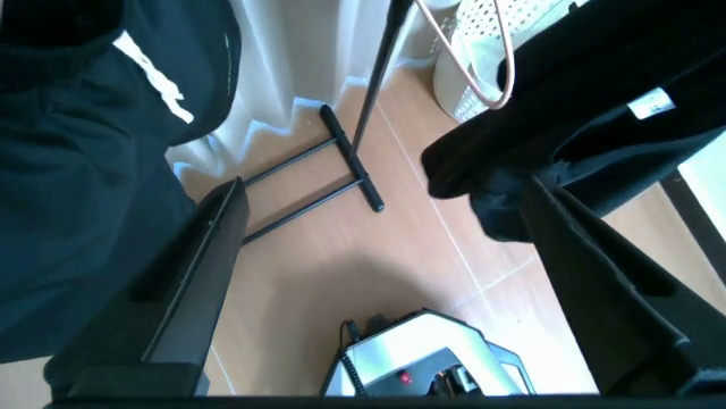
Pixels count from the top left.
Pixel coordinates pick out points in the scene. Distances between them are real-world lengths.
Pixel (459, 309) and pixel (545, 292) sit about 1.0 ft from each other.
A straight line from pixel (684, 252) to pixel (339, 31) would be 4.8 ft long.
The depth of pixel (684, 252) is 4.5 ft.
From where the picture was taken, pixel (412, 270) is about 4.1 ft away.
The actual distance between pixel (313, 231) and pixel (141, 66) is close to 3.0 ft.
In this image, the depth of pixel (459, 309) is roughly 4.1 ft.
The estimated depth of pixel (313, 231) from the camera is 4.0 ft.
